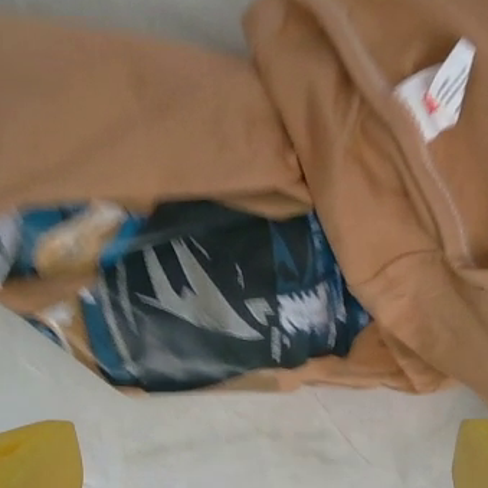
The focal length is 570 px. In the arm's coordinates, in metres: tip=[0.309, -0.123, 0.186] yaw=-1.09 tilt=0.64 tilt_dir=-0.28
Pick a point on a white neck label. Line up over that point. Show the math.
White neck label: at (438, 91)
Going straight down, the gripper lands at: (92, 321)
Error right in the picture ≈ 0.121 m
Error up in the picture ≈ 0.091 m
Picture right, in the arm's axes = (cos(yaw), sin(yaw)) = (cos(-1.09), sin(-1.09)) = (0.462, -0.887)
Picture up, in the arm's axes = (-sin(yaw), cos(yaw)) = (0.887, 0.462)
Move = error right · picture right + error up · picture up = 0.121 · (0.462, -0.887) + 0.091 · (0.887, 0.462) = (0.137, -0.065) m
Target = tip + move = (0.309, -0.123) + (0.137, -0.065) = (0.446, -0.188) m
Distance to move = √(0.137² + (-0.065)²) = 0.152 m
Lined up already (within 0.02 m)? 0.152 ≥ 0.02, so no
